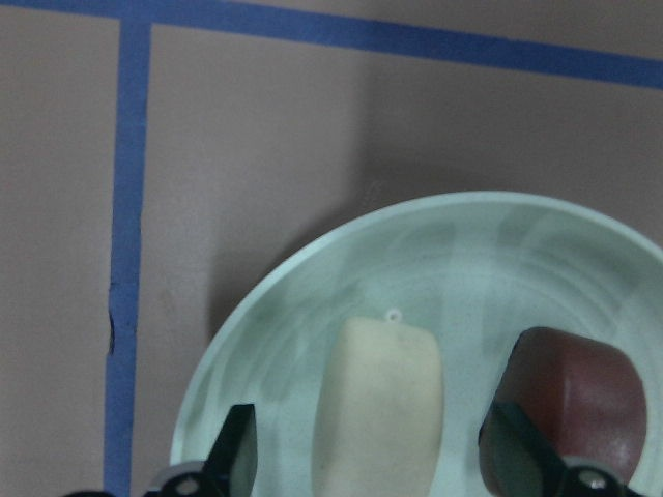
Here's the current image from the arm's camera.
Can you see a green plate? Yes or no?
Yes
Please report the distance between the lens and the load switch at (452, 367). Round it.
This photo doesn't show any load switch.
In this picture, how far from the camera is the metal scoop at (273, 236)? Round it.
I can't spot any metal scoop.
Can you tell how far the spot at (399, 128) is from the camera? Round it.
0.17 m
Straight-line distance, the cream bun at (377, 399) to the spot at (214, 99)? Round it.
0.11 m
